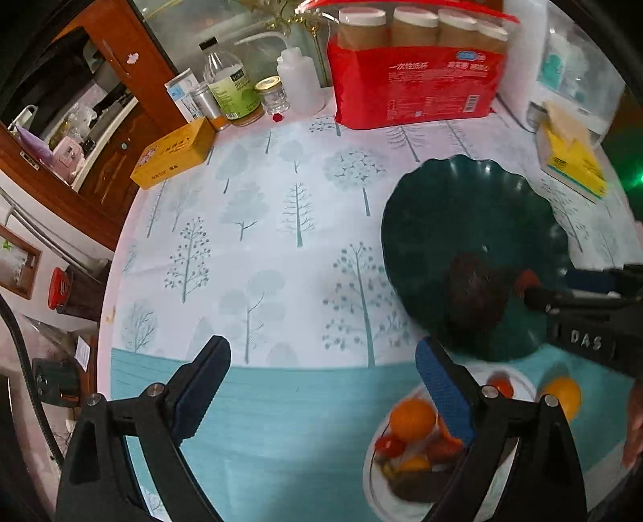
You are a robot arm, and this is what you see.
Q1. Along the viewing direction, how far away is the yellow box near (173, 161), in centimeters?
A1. Close to 37.0 cm.

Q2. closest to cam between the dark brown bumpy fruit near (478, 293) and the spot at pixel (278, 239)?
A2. Should be the dark brown bumpy fruit near (478, 293).

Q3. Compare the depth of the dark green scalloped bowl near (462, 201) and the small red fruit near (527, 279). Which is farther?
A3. It's the dark green scalloped bowl.

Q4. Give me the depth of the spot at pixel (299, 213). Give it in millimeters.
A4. I'd estimate 296 mm.

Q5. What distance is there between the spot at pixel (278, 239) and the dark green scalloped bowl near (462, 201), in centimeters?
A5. Around 22.6 cm.

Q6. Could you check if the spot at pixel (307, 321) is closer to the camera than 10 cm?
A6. No.

